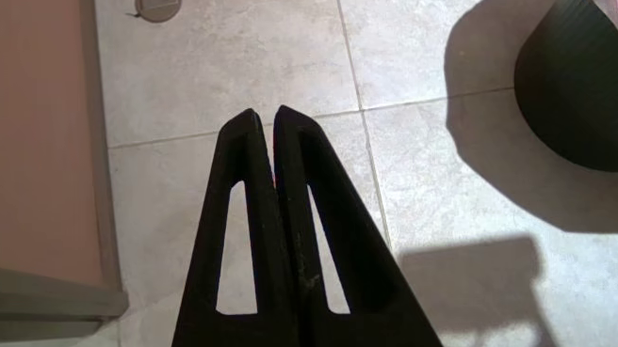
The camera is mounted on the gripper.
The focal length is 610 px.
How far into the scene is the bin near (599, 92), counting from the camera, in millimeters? Approx. 601mm
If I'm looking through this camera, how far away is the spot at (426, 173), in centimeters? Approx. 72.3cm
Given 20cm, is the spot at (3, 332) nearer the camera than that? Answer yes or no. No
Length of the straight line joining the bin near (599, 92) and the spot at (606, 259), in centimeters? Approx. 20.6cm
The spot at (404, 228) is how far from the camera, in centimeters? Approx. 70.3cm
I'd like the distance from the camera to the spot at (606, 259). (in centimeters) Approx. 71.3cm
